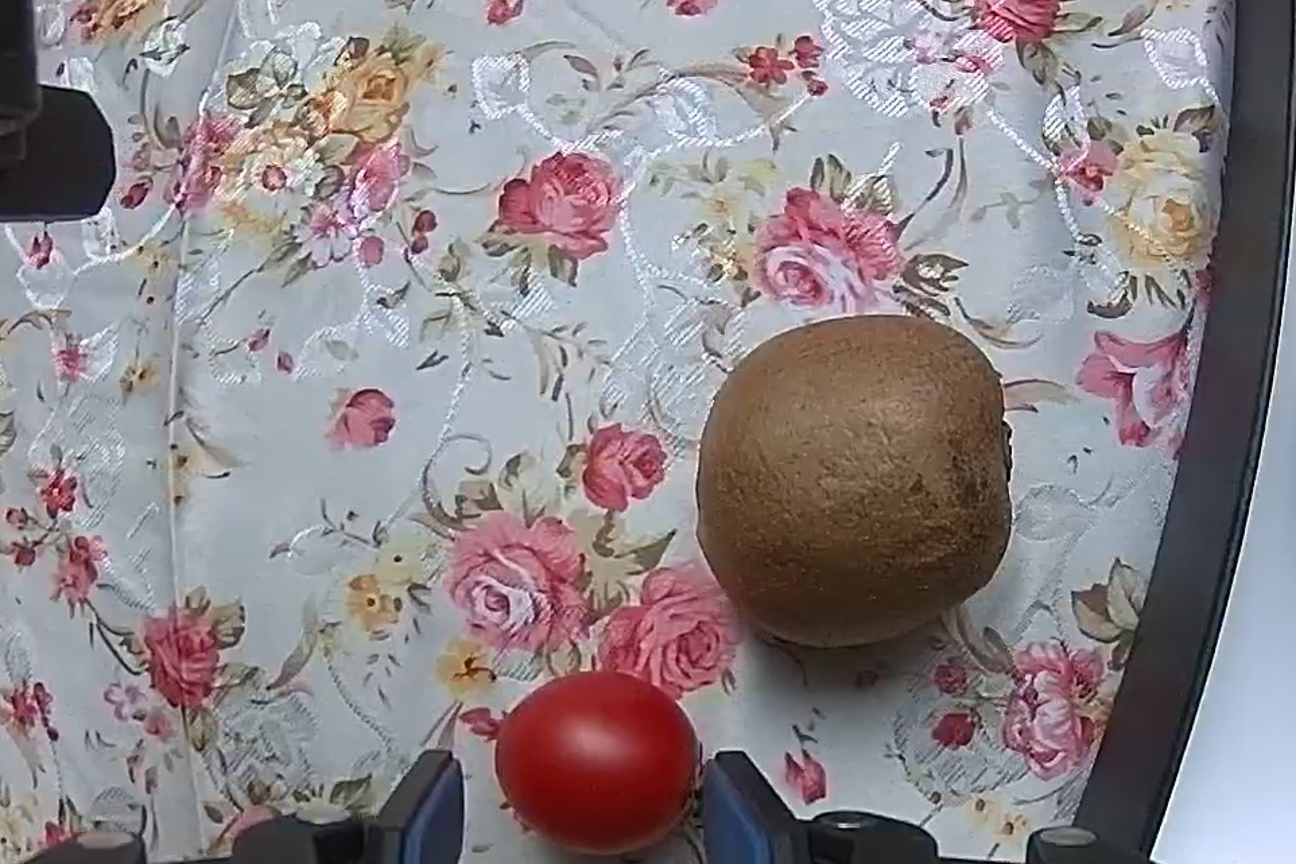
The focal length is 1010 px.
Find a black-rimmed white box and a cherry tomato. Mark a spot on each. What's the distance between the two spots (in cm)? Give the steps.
Black-rimmed white box: pixel (1192, 510), depth ≈ 15.7 cm
Cherry tomato: pixel (596, 762), depth ≈ 16.6 cm
Gap across the image ≈ 11.5 cm
Depth gap = 16.6 - 15.7 = 0.9 cm
Straight-line distance = √(gap across the image² + depth gap²) = √(11.5² + 0.9²) = 11.5 cm
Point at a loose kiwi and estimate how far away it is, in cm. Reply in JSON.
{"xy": [856, 479], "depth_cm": 14.5}
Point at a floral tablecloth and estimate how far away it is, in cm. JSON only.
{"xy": [317, 213], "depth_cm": 21.1}
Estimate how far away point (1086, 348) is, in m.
0.178
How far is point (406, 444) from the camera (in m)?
0.204
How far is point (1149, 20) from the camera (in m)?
0.176
